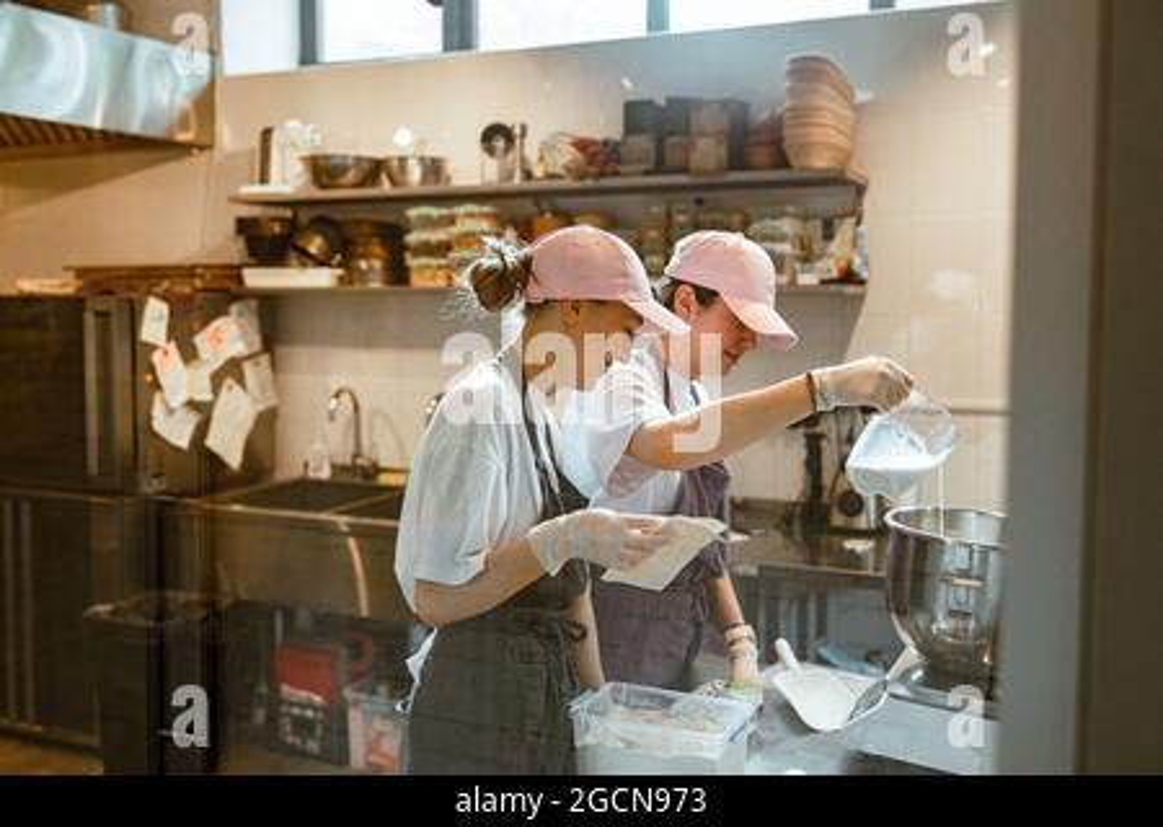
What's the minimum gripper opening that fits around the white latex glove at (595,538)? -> 0.09 m
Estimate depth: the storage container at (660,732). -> 2.53 m
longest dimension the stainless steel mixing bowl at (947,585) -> 0.28 m
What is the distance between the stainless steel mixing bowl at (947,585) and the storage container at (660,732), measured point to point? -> 0.54 m
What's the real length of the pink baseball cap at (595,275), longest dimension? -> 0.29 m
